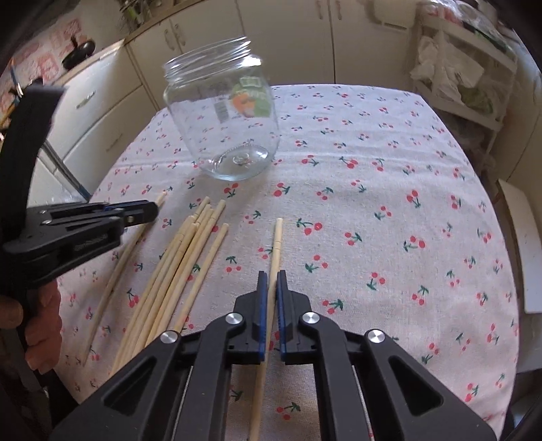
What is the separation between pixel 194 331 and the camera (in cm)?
12.0

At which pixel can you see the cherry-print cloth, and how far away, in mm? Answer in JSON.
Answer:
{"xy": [390, 190], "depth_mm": 153}

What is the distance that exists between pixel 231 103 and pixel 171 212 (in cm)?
11.4

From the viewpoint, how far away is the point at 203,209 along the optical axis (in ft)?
0.573

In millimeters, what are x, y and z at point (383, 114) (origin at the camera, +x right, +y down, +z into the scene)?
(143, -145, 213)

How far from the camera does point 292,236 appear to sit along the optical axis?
0.148m

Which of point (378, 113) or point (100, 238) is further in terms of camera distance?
point (378, 113)

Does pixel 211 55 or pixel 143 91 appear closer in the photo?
pixel 211 55

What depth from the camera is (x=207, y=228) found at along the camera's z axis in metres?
0.159

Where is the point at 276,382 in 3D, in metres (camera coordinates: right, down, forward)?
(0.002, 0.089, 0.096)

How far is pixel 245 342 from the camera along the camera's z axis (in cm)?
7.1

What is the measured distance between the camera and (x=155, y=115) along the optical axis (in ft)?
1.105

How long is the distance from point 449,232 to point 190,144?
223 millimetres

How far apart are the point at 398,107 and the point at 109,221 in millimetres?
345

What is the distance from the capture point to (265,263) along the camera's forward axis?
14.0cm

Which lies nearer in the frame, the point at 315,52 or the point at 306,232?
the point at 306,232

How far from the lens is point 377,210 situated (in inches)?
5.75

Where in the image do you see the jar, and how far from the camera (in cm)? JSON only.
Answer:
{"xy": [225, 122], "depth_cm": 13.8}

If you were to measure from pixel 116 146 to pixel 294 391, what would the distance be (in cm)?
133.8

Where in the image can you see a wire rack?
[467,68]
